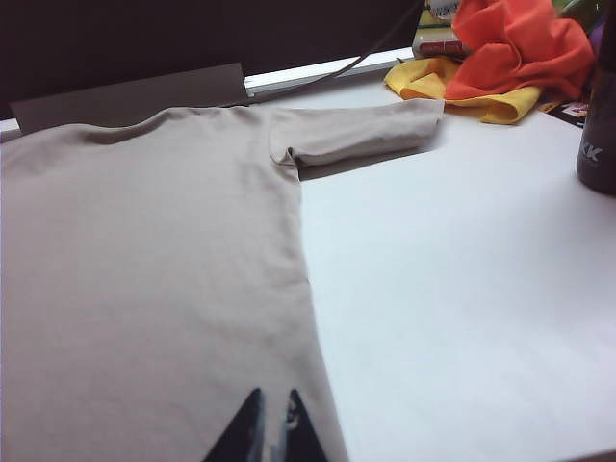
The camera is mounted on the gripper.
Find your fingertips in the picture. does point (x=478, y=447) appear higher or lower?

Lower.

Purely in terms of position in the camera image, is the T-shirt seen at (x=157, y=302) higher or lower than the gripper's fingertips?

Higher.

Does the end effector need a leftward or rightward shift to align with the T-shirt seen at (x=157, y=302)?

Left.

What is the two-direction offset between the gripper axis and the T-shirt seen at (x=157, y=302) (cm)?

Left: 12.0 cm, down: 15.1 cm.

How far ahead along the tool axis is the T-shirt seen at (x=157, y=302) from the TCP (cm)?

20.3 cm.

